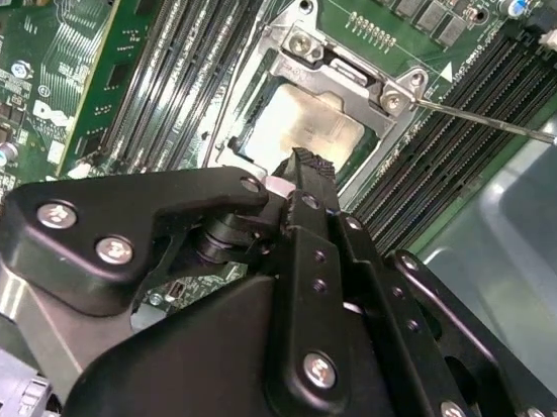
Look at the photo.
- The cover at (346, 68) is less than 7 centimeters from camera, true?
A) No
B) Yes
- A
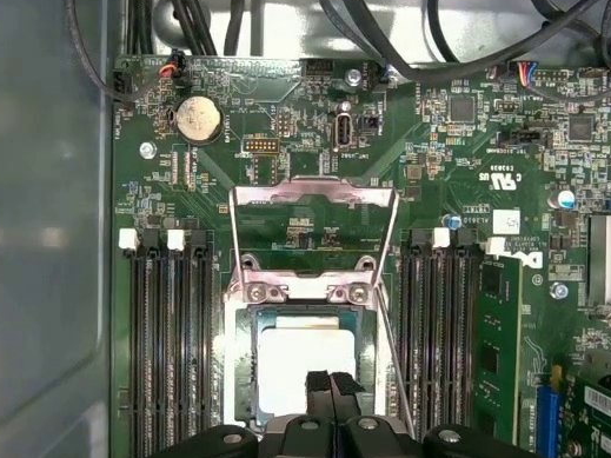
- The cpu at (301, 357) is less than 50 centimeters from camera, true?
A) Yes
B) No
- A
